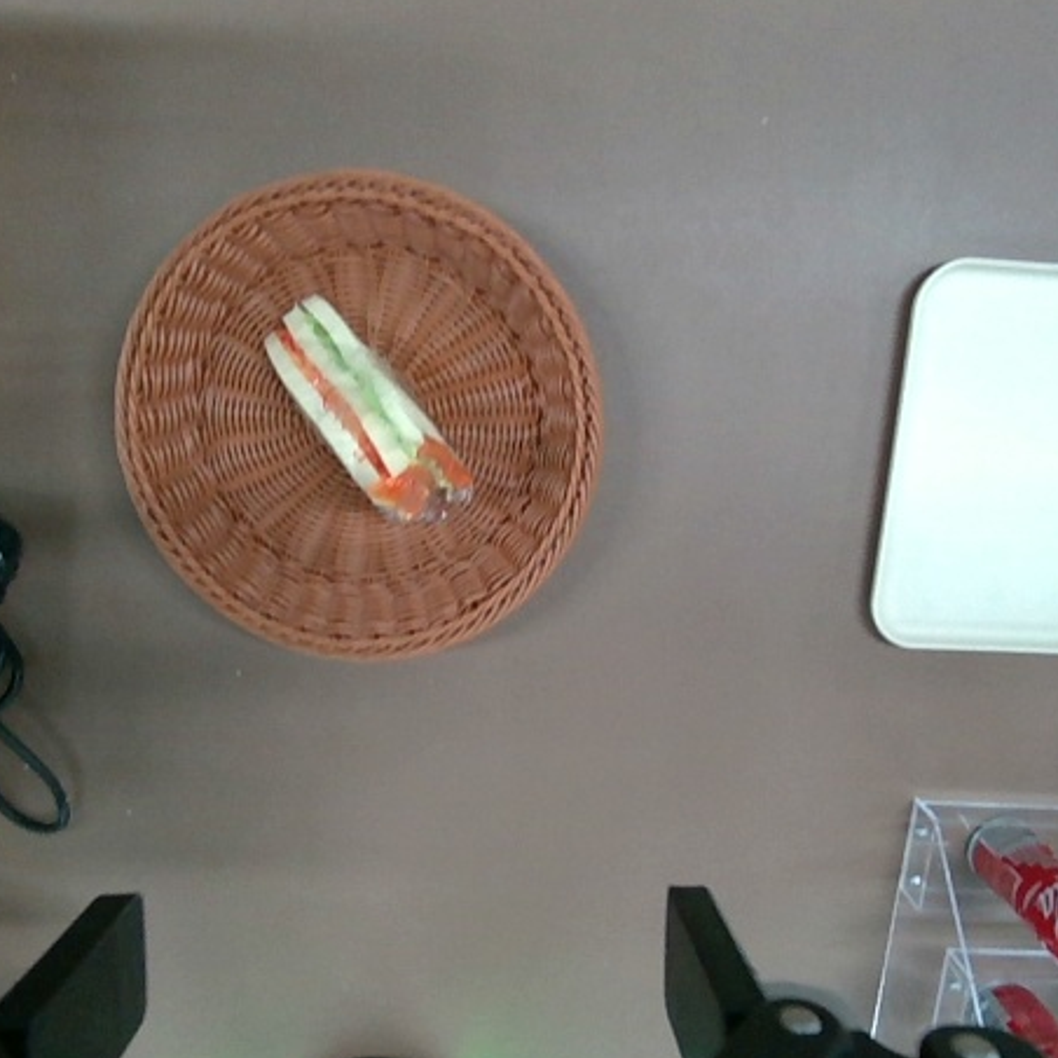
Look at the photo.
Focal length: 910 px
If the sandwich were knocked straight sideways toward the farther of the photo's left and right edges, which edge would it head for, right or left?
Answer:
right
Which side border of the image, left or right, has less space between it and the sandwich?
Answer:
left
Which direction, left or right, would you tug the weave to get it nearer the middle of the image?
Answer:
right
